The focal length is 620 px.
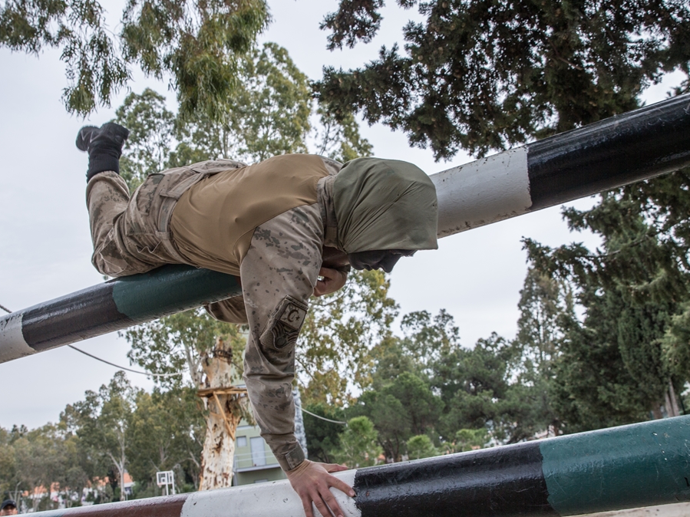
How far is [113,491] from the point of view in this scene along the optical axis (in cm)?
4992

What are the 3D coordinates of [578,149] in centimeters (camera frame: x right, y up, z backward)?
(44, 20, -119)

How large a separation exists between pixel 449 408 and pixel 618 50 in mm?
35582

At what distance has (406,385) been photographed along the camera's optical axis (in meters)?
36.6

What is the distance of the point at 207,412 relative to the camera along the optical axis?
1491cm

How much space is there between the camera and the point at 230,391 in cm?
1423

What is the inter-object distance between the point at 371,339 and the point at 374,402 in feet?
73.7

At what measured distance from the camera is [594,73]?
4588 millimetres

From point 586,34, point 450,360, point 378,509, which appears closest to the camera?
point 378,509

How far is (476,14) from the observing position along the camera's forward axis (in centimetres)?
456

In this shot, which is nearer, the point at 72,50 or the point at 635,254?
the point at 635,254

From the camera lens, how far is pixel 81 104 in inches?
265

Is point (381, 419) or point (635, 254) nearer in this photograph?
point (635, 254)

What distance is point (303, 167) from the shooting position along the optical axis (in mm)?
1632

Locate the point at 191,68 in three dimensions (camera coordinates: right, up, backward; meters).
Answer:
(-1.78, 2.19, -7.09)

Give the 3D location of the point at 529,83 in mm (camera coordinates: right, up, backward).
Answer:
(1348, 1282, -4642)

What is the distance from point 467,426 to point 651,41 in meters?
33.8

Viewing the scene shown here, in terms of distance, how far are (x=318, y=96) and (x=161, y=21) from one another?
10.5 feet

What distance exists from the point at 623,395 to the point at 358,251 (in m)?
15.0

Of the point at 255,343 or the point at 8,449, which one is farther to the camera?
the point at 8,449

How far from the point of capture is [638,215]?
227 inches

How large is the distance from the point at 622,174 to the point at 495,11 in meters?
3.84

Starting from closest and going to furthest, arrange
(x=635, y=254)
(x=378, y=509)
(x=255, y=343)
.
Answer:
1. (x=378, y=509)
2. (x=255, y=343)
3. (x=635, y=254)
